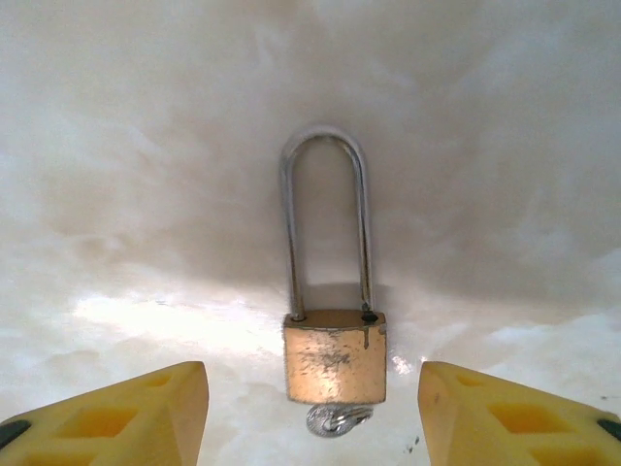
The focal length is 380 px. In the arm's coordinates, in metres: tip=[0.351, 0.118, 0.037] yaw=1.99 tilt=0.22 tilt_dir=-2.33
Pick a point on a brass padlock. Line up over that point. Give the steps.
Brass padlock: pixel (335, 347)
Spot straight below the gripper: (317, 347)
Error right in the picture ≈ 0.004 m
Error up in the picture ≈ 0.000 m
Picture right, in the arm's axes = (cos(yaw), sin(yaw)) = (cos(1.99), sin(1.99)) = (-0.407, 0.913)
Picture up, in the arm's axes = (-sin(yaw), cos(yaw)) = (-0.913, -0.407)
Move = error right × picture right + error up × picture up = 0.004 × (-0.407, 0.913) + 0.000 × (-0.913, -0.407) = (-0.002, 0.004) m
Goal = tip + move = (0.351, 0.118) + (-0.002, 0.004) = (0.349, 0.122) m
Length of the move = √((-0.002)² + 0.004²) = 0.004 m
Lined up already (within 0.02 m)? 0.004 < 0.02, so yes
